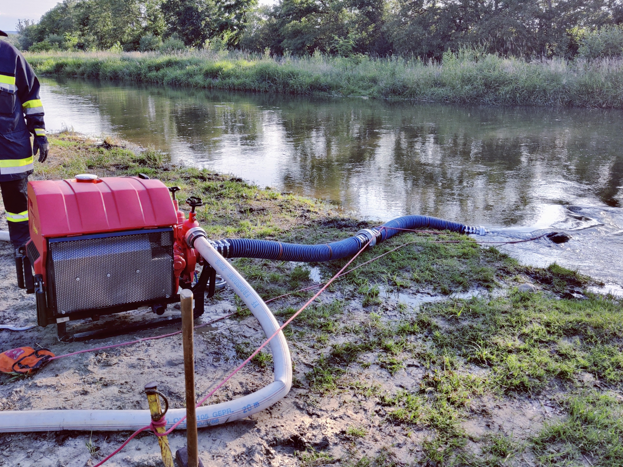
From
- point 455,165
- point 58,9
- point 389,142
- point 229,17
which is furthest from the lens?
point 58,9

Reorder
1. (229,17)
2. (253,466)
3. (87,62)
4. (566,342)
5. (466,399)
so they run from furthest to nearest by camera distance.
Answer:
1. (229,17)
2. (87,62)
3. (566,342)
4. (466,399)
5. (253,466)

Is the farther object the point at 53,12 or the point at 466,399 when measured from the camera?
the point at 53,12

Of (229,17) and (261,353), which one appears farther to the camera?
(229,17)

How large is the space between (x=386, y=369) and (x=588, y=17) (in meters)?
25.7

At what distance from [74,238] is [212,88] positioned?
799 inches

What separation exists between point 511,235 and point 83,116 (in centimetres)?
1191

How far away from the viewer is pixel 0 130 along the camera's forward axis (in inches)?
143

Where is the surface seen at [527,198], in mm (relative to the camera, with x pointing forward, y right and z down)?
(6430, 2939, -474)

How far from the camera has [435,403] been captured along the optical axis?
7.93ft

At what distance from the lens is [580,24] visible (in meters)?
22.4

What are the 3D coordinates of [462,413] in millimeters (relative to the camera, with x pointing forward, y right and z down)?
(2361, 743, 883)

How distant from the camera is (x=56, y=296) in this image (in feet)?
8.63

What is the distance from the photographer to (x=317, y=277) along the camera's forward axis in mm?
3962

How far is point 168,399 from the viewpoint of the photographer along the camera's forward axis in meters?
2.42

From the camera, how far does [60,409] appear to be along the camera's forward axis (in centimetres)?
231

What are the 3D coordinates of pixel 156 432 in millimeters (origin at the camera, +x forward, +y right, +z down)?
(1759, -550, 709)

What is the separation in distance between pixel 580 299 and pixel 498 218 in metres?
2.23

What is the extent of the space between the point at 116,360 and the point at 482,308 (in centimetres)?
235

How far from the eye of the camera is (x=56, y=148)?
812 centimetres

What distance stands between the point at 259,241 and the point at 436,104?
44.9ft

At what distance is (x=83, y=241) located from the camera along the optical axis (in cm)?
263

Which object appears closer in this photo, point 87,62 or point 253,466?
point 253,466
